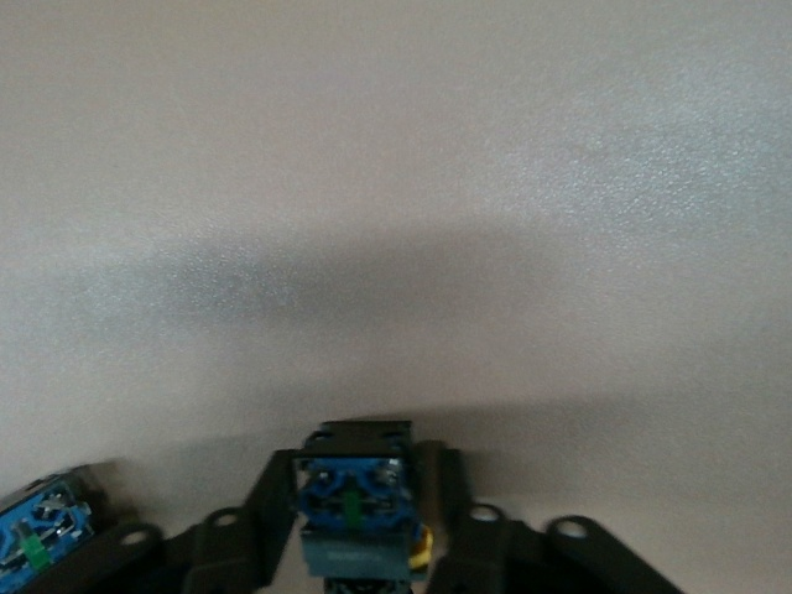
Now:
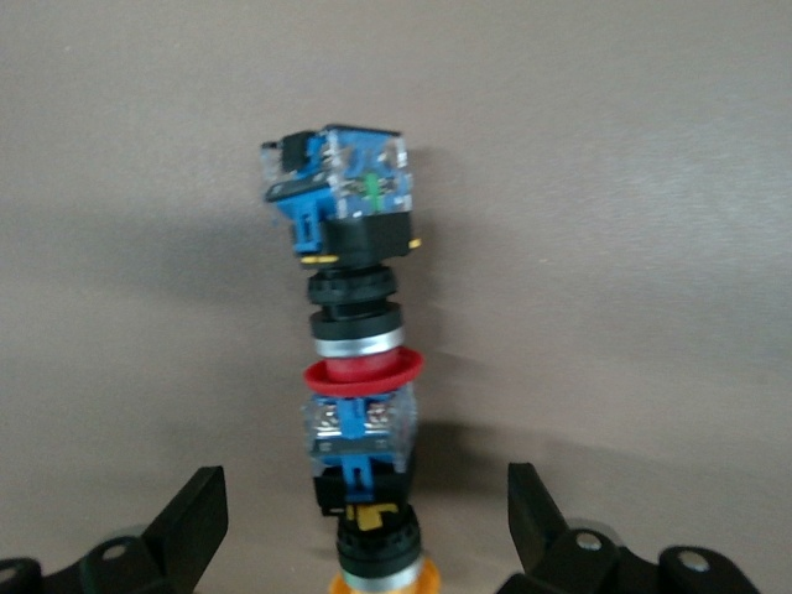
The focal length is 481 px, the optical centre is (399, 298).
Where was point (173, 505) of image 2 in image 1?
on the gripper
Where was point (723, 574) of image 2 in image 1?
on the gripper
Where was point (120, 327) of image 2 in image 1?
out of view
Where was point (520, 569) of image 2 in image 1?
on the gripper
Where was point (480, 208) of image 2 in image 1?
[166, 500]
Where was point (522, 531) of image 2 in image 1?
on the gripper
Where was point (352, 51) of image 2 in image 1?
[25, 399]
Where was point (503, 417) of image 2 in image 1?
out of view
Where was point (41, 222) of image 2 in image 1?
out of view
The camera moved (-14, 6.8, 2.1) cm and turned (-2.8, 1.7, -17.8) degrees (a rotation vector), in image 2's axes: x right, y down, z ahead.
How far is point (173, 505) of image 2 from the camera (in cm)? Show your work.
Same point in image 1: it moves with the camera, so can't triangulate
Depth ≈ 12.3 cm
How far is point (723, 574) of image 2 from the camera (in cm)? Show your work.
Same point in image 1: it moves with the camera, so can't triangulate
Depth ≈ 9.1 cm
